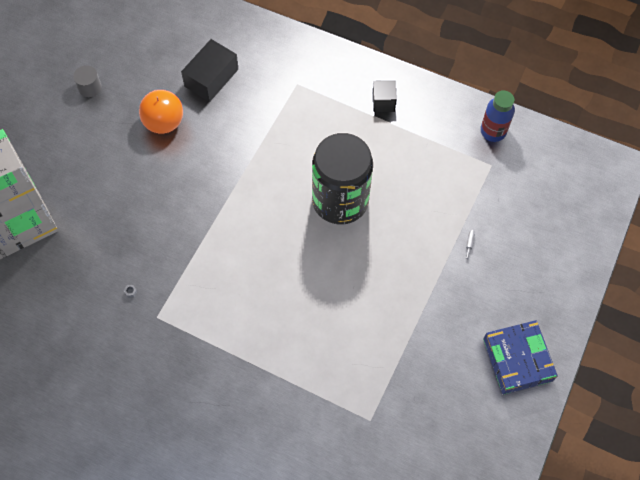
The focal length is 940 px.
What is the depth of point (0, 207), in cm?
128.2
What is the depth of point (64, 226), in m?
1.415
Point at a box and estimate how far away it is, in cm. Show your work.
Pixel: (520, 357)
Edge pixels: (510, 327), (530, 387)
Size in the image = √((530 − 510)² + (387 − 327)²) = 63 px
Real size ≈ 8.7 cm
Depth = focal length × real size ÷ size in the image = 940 × 8.7 ÷ 63 = 129.8 cm
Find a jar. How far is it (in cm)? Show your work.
Pixel: (341, 178)
Edge pixels: (312, 179), (371, 179)
Size in the image = 371 − 312 = 59 px
Real size ≈ 8.3 cm
Depth = focal length × real size ÷ size in the image = 940 × 8.3 ÷ 59 = 132.2 cm
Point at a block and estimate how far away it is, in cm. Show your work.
Pixel: (210, 70)
Edge pixels: (192, 90), (228, 49)
Size in the image = √((228 − 192)² + (90 − 49)²) = 55 px
Real size ≈ 8.7 cm
Depth = focal length × real size ÷ size in the image = 940 × 8.7 ÷ 55 = 148.7 cm
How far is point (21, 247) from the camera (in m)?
1.395
